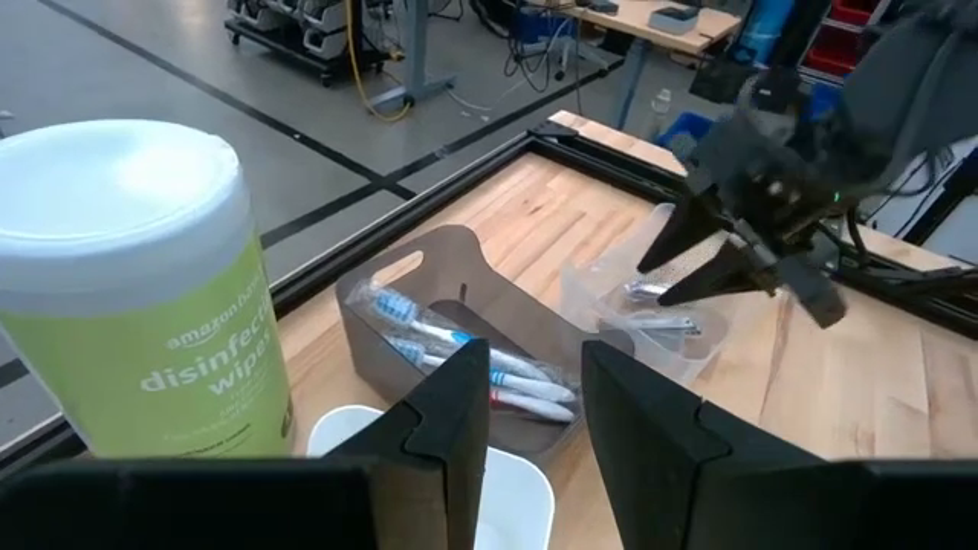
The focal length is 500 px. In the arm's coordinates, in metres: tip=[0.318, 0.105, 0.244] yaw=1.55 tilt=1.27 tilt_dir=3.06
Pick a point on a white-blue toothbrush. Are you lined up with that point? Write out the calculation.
White-blue toothbrush: at (391, 304)
Spot straight below the gripper: below the image
Gap right in the image ~ -0.057 m
Gap up in the image ~ 0.204 m
Image right, in the arm's axes = (cos(yaw), sin(yaw)) = (cos(1.55), sin(1.55)) = (0.021, 1.000)
Image up, in the arm's axes = (-sin(yaw), cos(yaw)) = (-1.000, 0.021)
Move = gap right * image right + gap up * image up = -0.057 * (0.021, 1.000) + 0.204 * (-1.000, 0.021) = (-0.205, -0.053) m
New position = tip + move = (0.318, 0.105) + (-0.205, -0.053) = (0.113, 0.052) m
Distance to move = sqrt((-0.205)**2 + (-0.053)**2) = 0.212 m
Lined up (within 0.02 m)? 0.212 >= 0.02, so no
